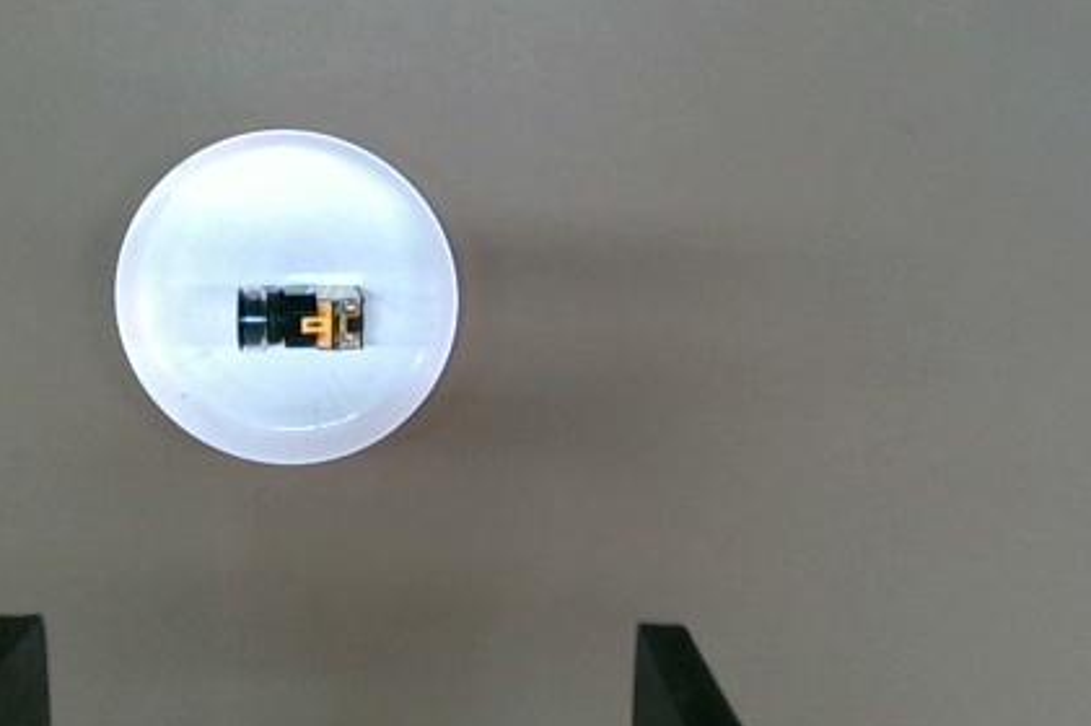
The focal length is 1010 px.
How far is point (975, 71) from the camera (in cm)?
54.4
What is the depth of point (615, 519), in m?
0.590
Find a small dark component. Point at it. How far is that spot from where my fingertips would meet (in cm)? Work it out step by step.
Where the fingertips would meet: pixel (349, 649), depth: about 16.4 cm
Small dark component: pixel (273, 317), depth: about 53.0 cm
Ahead = object depth - fingertip depth = 53.0 - 16.4 = 36.6 cm
Right of the fingertips: about -6.4 cm
Down from the fingertips: about -4.2 cm
Total distance = sqrt(ahead^2 + right^2 + down^2) = sqrt(36.6^2 + (-6.4)^2 + (-4.2)^2) = 37.4 cm
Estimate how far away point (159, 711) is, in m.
0.610
